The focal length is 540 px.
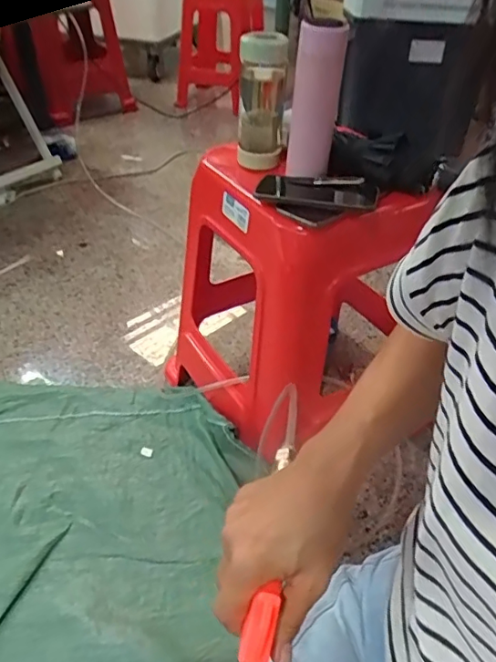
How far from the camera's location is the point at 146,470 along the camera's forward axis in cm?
96.5

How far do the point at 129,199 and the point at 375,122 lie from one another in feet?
2.447

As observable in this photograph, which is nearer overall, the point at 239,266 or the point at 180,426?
the point at 180,426

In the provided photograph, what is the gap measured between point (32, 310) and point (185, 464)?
55.8 cm

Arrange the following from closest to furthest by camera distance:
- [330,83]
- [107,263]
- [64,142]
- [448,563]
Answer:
[448,563]
[330,83]
[107,263]
[64,142]

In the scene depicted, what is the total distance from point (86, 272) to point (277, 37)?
0.852 meters

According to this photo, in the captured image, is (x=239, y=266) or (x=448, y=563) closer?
(x=448, y=563)

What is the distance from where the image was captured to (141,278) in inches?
52.57

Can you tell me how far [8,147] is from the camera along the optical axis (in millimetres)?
1909

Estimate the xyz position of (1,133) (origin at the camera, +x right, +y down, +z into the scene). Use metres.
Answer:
(-0.819, -0.655, 1.802)

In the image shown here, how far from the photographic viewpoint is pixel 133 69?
2020mm

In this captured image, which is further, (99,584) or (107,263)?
(107,263)

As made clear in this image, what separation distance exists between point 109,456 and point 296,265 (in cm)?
51.3

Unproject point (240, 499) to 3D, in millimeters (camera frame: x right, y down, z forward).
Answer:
(-6, 121, 387)

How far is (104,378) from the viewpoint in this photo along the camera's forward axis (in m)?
1.125

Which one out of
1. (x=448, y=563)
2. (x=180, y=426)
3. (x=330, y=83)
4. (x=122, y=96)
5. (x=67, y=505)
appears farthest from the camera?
(x=122, y=96)

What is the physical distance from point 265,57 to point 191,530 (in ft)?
2.332

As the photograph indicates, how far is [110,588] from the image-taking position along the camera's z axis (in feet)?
2.646

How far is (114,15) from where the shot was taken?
1.756m

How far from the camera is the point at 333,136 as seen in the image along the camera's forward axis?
72.9 centimetres

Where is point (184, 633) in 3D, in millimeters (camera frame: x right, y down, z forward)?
(-89, 427, 757)

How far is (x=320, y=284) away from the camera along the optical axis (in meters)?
0.723

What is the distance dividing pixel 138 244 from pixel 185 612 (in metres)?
0.936
